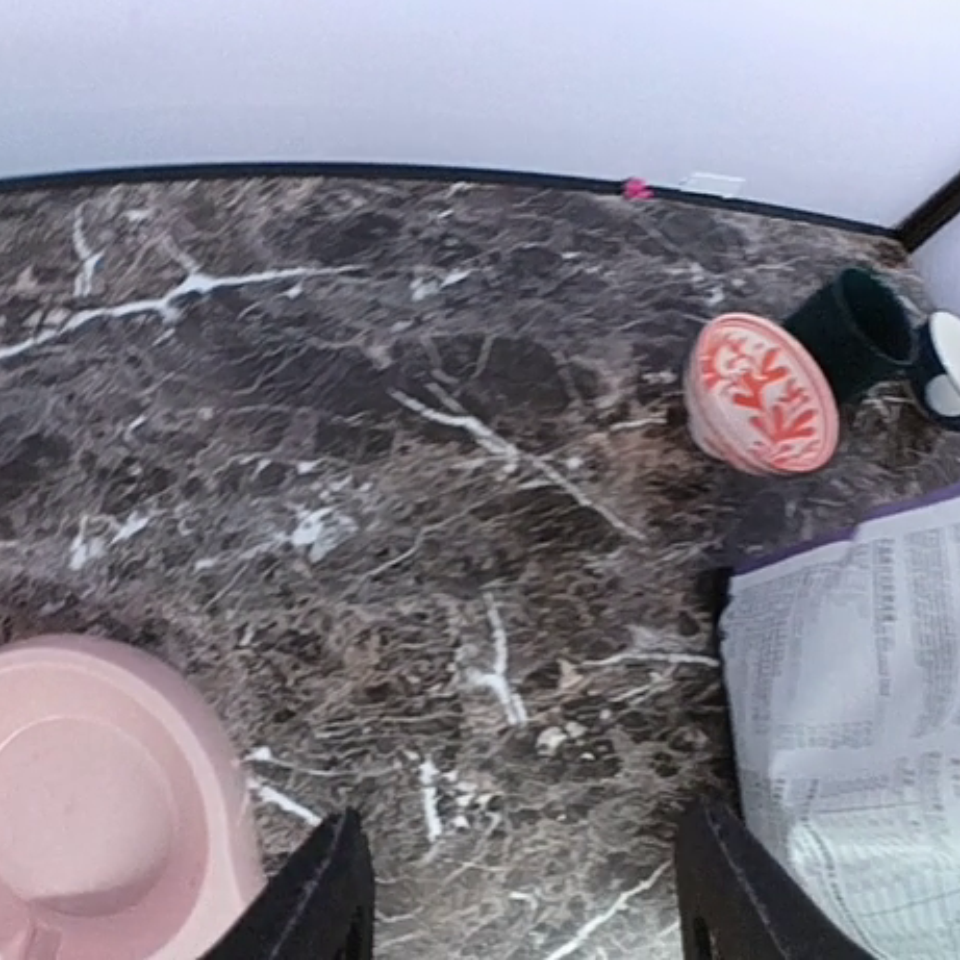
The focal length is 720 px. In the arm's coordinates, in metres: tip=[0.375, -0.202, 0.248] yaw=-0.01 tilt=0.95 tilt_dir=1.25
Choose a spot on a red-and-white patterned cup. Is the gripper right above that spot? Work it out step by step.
Red-and-white patterned cup: pixel (763, 394)
Where the gripper would land: (316, 804)
Offset right in the picture ≈ 0.276 m
Offset up in the picture ≈ 0.264 m
Picture right, in the arm's axes = (cos(yaw), sin(yaw)) = (cos(-0.01), sin(-0.01)) = (1.000, -0.010)
Picture up, in the arm's axes = (-sin(yaw), cos(yaw)) = (0.010, 1.000)
Move = offset right × picture right + offset up × picture up = 0.276 × (1.000, -0.010) + 0.264 × (0.010, 1.000) = (0.279, 0.261) m
Target = tip + move = (0.375, -0.202) + (0.279, 0.261) = (0.654, 0.059) m
Distance to move = √(0.279² + 0.261²) = 0.382 m
Lined up (within 0.02 m)? 0.382 ≥ 0.02, so no
